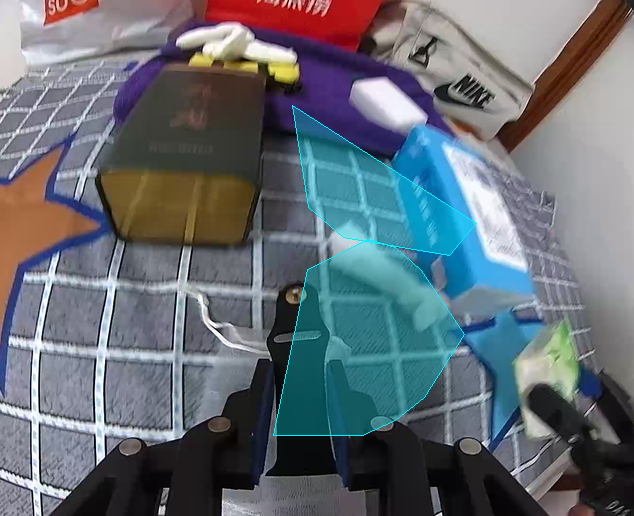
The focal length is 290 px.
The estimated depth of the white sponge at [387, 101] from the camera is 11.2 in.
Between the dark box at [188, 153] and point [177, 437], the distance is 5.2 in.
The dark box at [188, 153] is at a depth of 4.6 in.
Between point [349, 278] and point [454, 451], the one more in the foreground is point [454, 451].
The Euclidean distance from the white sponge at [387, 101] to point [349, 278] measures 8.6 in.
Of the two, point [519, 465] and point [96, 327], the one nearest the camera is point [96, 327].
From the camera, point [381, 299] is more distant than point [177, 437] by 3.3 in.
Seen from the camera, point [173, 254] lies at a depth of 6.1 in.
